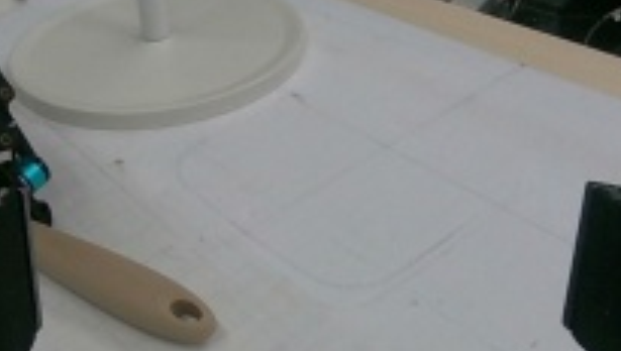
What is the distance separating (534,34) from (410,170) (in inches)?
7.68

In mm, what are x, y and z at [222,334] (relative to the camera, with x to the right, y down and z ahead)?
(-36, 64, 260)

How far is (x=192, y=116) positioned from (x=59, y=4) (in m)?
0.247

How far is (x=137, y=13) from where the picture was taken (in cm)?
49.3

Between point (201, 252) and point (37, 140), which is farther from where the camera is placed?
point (37, 140)

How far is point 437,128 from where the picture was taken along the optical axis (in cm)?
37.9

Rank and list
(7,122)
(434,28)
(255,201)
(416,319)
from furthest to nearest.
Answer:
(434,28), (255,201), (7,122), (416,319)

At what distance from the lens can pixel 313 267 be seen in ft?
0.953

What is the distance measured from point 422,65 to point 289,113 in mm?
102

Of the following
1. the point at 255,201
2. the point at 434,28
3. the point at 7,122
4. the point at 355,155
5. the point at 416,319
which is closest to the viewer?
the point at 416,319

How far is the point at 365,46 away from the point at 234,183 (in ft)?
0.564

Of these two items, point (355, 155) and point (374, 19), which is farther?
point (374, 19)

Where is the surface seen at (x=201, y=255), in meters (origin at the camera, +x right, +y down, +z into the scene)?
(-0.050, 0.037, 0.297)

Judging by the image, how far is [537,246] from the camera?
0.985 feet

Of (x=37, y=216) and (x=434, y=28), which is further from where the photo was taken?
(x=434, y=28)

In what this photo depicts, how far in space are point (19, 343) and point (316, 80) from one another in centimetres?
35.5

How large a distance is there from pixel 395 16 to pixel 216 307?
0.314m

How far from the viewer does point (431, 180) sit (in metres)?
0.341

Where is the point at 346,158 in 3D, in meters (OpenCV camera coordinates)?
(0.018, -0.009, 0.357)

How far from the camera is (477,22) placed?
0.501 m

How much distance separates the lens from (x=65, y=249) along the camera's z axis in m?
0.278

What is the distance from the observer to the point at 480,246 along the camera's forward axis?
0.986ft

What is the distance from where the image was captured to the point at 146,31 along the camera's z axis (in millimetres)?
451
